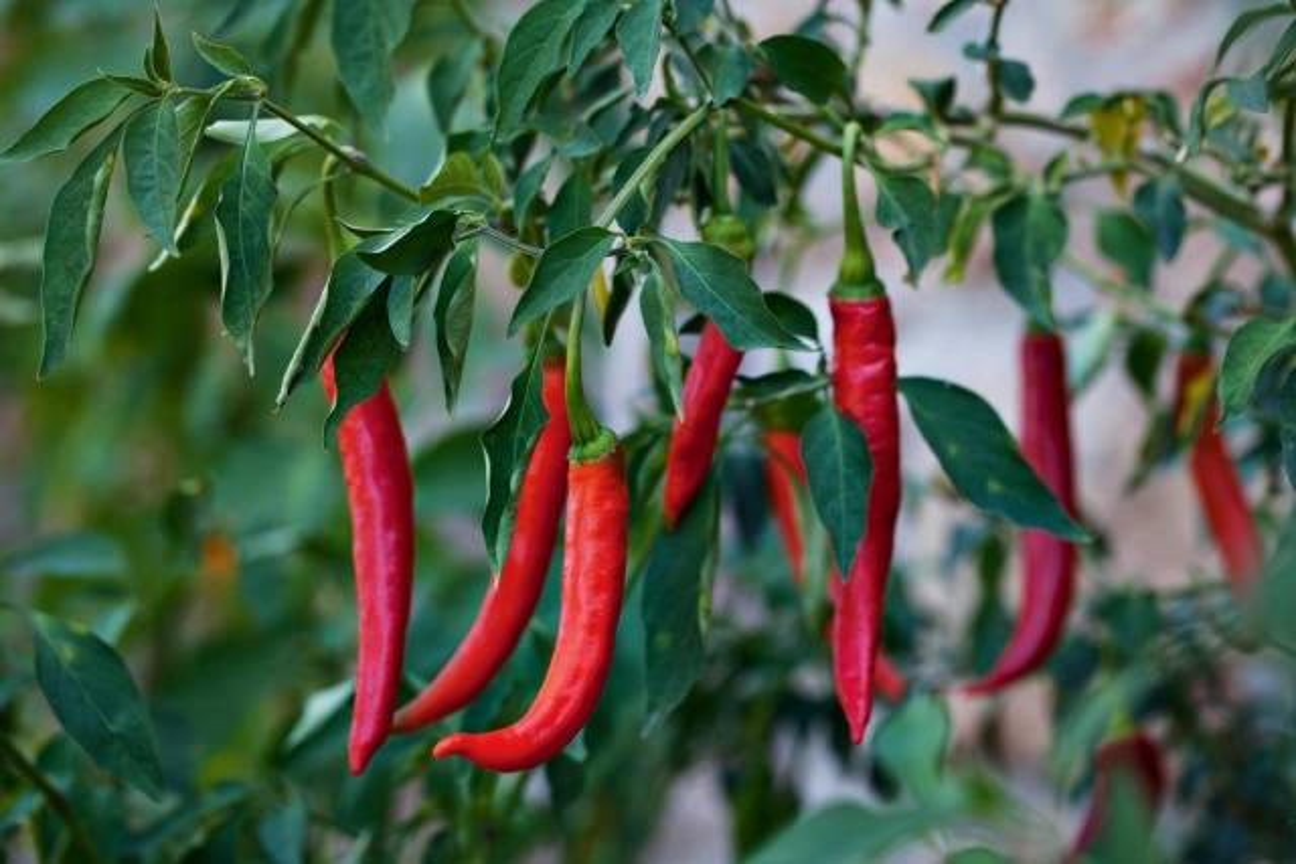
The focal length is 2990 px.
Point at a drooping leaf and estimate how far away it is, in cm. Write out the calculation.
Location: (246, 243)
Endpoints: (250, 373), (254, 124)
Size in pixels = √((254 − 250)² + (373 − 124)²) = 249 px
Actual size ≈ 5.6 cm
Distance from the camera = focal length × actual size ÷ size in pixels = 2990 × 5.6 ÷ 249 = 67.2 cm
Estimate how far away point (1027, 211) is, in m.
0.78
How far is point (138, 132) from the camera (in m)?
0.67
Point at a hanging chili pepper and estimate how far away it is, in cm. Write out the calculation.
Location: (883, 446)
Endpoints: (853, 124), (859, 737)
Size in pixels = √((859 − 853)² + (737 − 124)²) = 613 px
Actual size ≈ 14.6 cm
Distance from the camera = focal length × actual size ÷ size in pixels = 2990 × 14.6 ÷ 613 = 71.2 cm
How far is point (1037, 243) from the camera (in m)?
0.77
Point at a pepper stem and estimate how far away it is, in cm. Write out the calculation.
Location: (855, 231)
Endpoints: (847, 124), (859, 298)
Size in pixels = √((859 − 847)² + (298 − 124)²) = 174 px
Actual size ≈ 4.2 cm
Distance from the camera = focal length × actual size ÷ size in pixels = 2990 × 4.2 ÷ 174 = 72.2 cm
